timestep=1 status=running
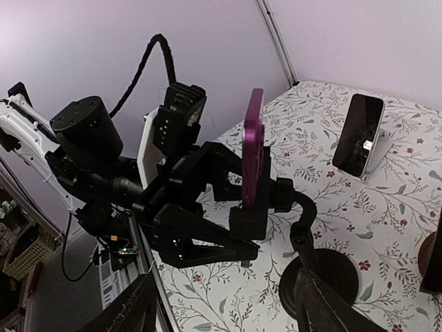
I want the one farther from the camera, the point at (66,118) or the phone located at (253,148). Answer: the point at (66,118)
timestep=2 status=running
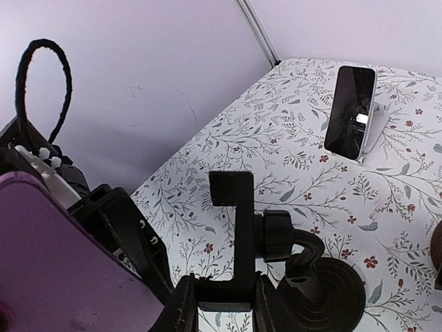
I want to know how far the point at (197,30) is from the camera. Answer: 638 millimeters
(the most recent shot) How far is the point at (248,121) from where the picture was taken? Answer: 582 millimeters
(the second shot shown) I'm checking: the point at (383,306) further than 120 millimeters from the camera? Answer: yes
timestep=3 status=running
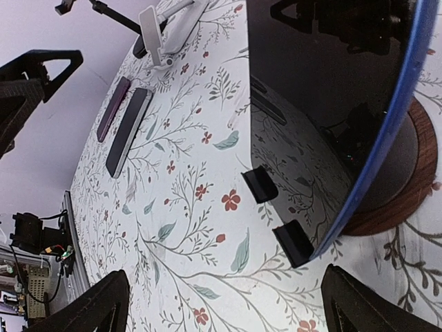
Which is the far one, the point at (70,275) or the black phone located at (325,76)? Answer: the point at (70,275)
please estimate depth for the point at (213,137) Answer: 208 millimeters
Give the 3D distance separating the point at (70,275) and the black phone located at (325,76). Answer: 593 millimeters
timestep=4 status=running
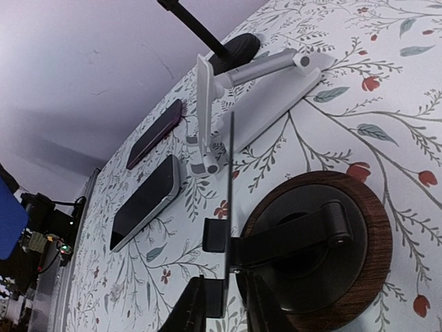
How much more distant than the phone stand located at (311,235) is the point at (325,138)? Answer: 52 millimeters
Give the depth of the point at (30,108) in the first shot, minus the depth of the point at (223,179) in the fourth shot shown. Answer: 78 millimeters
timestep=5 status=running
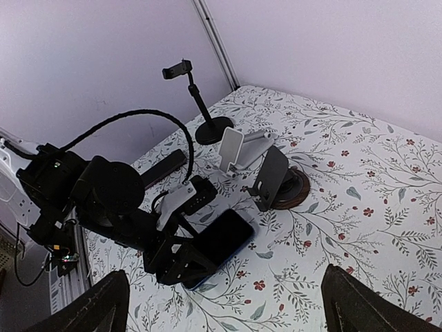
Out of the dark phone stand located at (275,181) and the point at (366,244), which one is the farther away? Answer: the dark phone stand located at (275,181)
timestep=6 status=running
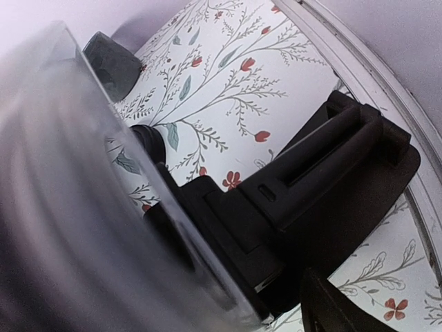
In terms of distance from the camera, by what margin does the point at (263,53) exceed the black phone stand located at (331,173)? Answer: 111 millimeters
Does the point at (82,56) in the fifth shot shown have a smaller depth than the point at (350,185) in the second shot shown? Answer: no
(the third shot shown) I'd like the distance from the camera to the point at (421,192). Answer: 84 millimeters
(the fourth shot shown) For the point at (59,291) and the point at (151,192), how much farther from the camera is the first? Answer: 115 millimeters
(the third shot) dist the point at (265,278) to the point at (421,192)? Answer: 104 millimeters
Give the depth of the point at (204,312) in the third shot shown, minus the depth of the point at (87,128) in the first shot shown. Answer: -26 millimeters
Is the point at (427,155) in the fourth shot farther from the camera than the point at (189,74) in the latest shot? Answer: no
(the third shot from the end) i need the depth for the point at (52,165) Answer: 616 millimeters
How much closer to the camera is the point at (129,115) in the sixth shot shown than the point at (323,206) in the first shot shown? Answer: 70 millimeters
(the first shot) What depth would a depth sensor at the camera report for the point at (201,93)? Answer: 162 millimeters
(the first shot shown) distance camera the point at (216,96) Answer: 760 millimeters
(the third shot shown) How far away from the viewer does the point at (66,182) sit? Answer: 644 millimeters
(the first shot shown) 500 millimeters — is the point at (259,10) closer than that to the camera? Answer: no
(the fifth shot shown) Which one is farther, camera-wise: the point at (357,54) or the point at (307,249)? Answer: the point at (357,54)
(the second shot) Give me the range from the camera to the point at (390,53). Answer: 415 millimeters
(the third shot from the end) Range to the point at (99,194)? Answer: 488 millimeters
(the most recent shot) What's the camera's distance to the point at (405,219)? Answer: 96 millimeters
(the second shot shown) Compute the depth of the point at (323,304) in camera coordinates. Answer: 218 millimeters
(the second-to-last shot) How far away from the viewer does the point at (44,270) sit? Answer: 490 millimeters
